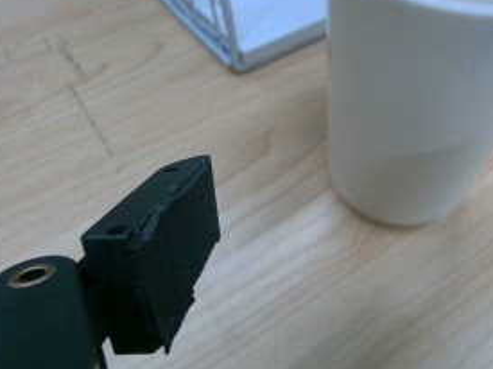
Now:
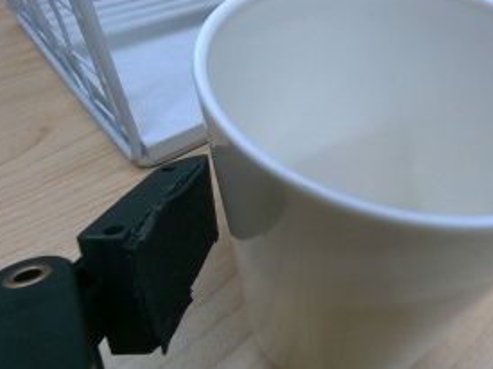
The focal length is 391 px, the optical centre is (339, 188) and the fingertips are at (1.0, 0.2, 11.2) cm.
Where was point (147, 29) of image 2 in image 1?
out of view
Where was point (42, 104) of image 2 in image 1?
[154, 26]
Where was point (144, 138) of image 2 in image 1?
[241, 46]
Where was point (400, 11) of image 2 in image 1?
out of view
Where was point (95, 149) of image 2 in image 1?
[200, 59]
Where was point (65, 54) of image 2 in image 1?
out of view
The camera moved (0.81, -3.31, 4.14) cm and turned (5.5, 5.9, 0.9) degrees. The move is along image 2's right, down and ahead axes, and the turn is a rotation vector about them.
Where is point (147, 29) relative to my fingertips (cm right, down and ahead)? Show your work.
Same point in image 1: out of view, so can't triangulate
Depth ≈ 22.5 cm
Right of the camera ≈ -11.1 cm
Down from the camera ≈ -9.3 cm
From the fingertips = (right, down, depth) - fingertips = (-11.1, -9.3, 22.5) - (1.0, 0.2, 11.2) = (-12.1, -9.5, 11.3) cm
Between the fingers? no
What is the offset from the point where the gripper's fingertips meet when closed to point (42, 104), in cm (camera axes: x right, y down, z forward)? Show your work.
Same point in image 1: (154, 26)
Lens distortion: small
Without the rotation = (154, 26) rotated by (-5.5, -5.9, -0.9) degrees = (107, 64)
Disparity in x = 107 - 42 = 65 px
Pixels from centre = 107 - 339 = -232 px
Depth = (focal length · move right - pixels from centre · move ahead) / disparity = (391 · 0.81 - (-232) · 4.14) / 65 = (316.71 - (-960.48)) / 65 = 1277.19 / 65 = 19.6 cm
Right of the camera ≈ -15.1 cm
Down from the camera ≈ -4.3 cm
From the fingertips = (right, down, depth) - fingertips = (-15.1, -4.3, 19.6) - (1.0, 0.2, 11.2) = (-16.1, -4.5, 8.4) cm
Between the fingers? no
